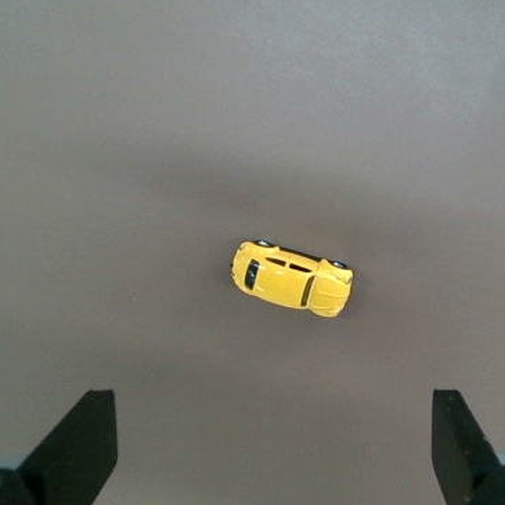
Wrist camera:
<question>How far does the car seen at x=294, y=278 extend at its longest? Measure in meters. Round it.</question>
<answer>~0.10 meters</answer>
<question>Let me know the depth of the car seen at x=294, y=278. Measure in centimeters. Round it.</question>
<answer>~45 centimeters</answer>
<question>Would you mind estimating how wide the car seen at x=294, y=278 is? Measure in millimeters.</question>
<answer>~48 millimeters</answer>
